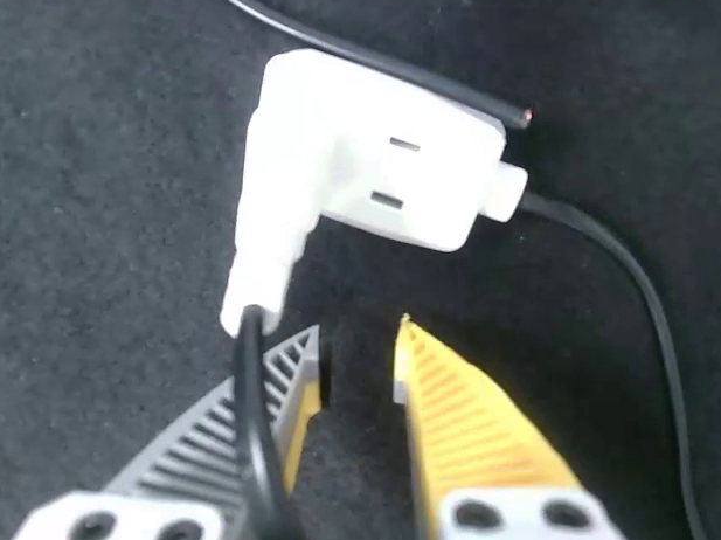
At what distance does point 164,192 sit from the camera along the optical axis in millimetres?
128

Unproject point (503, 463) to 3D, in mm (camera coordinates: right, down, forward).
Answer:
(22, 30, 85)

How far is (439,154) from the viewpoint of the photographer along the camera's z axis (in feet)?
0.355

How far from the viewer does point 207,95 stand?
12.5 centimetres

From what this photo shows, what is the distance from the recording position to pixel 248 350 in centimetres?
8.7

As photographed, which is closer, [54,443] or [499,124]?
[499,124]

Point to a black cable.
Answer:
(257, 430)

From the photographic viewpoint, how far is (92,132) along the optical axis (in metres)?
0.126

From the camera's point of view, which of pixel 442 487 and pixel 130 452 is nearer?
pixel 442 487

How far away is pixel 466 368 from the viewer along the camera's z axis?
0.356 feet

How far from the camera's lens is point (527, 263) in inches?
5.14

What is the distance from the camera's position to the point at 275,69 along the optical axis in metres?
0.103

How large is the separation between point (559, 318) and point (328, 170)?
6.9cm

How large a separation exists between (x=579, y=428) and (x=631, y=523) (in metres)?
0.030

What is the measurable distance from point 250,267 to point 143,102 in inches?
2.33

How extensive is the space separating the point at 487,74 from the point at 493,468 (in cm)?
8.7

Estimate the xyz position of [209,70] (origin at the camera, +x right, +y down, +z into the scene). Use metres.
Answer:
(-0.035, -0.047, 0.124)

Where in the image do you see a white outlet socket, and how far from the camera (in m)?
(394, 161), 0.110 m

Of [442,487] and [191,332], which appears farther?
[191,332]
